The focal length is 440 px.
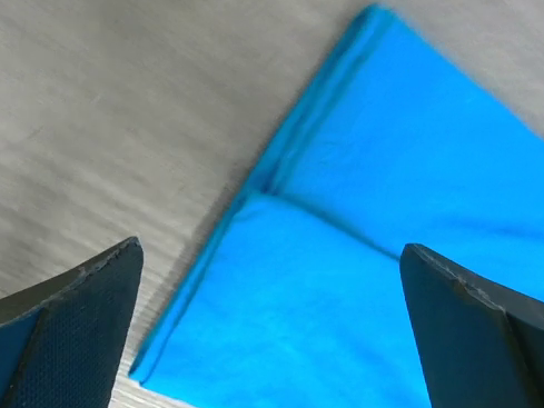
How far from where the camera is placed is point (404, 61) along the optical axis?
19.9 centimetres

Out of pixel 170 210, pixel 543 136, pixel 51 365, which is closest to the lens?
pixel 51 365

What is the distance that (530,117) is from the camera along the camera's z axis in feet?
0.737

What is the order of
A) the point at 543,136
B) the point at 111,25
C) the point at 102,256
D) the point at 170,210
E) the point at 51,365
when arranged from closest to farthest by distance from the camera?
the point at 51,365 → the point at 102,256 → the point at 111,25 → the point at 170,210 → the point at 543,136

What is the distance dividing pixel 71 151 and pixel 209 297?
0.297 ft

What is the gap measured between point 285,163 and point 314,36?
0.059 metres

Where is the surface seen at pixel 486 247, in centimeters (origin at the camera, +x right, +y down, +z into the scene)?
(11.8, 2.4, 23.5)

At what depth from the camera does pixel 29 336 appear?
82 mm

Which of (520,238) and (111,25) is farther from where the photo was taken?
(520,238)

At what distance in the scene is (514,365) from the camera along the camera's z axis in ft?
0.258

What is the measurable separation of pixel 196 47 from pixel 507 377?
16.4cm

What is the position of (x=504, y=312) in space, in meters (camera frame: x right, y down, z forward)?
(0.046, 0.022, 0.085)

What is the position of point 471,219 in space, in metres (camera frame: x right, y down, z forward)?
(0.106, 0.008, 0.229)

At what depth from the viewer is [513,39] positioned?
21.3 centimetres

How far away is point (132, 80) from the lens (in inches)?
7.28

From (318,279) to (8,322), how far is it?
15.7cm

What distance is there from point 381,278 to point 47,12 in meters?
0.193

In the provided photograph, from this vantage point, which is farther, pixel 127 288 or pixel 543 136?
pixel 543 136

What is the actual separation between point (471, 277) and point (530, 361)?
0.036 meters

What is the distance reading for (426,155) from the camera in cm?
21.5

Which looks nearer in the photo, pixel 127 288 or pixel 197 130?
pixel 127 288

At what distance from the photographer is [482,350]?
0.091 meters

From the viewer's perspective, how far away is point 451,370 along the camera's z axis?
107 mm
